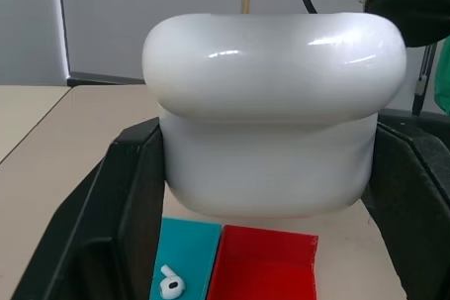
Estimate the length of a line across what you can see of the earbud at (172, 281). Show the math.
Actual size ≈ 2.1 cm
Endpoints: (172, 270), (172, 299)
Apparent size = 299 − 270 = 29 px
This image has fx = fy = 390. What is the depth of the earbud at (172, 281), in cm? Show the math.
Distance = focal length × actual size / apparent size = 390 × 2.1 / 29 = 28.2 cm
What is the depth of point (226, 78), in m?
0.073
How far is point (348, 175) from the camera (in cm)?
8.6
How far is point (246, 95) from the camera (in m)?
0.074
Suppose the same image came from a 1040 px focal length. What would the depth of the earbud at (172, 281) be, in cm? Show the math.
Distance = focal length × actual size / apparent size = 1040 × 2.1 / 29 = 75.3 cm
